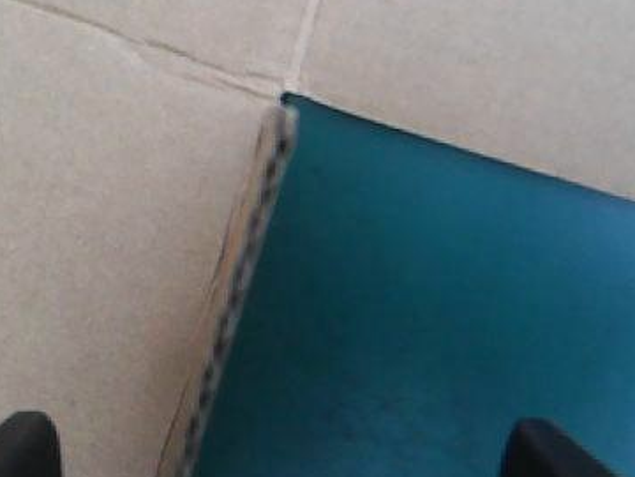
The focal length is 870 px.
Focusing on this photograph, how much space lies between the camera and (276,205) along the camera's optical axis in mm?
157

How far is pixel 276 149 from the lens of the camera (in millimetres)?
155

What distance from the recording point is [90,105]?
0.160 m

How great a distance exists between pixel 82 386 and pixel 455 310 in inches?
2.94

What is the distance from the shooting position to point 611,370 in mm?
150

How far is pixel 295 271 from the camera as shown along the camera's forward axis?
158mm

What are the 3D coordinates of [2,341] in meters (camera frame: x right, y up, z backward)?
(-0.063, -0.021, -0.172)

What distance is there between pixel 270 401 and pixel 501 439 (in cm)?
4.2

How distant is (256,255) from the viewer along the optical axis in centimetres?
15.9

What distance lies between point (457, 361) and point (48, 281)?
0.079 meters

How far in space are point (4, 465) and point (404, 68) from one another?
9.0cm

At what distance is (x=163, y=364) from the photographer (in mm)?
166

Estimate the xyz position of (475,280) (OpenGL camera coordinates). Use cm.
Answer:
(2.7, -0.7, -15.2)

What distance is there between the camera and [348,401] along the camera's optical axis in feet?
0.526

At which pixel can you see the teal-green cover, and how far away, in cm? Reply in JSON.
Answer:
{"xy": [447, 324], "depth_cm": 15.4}
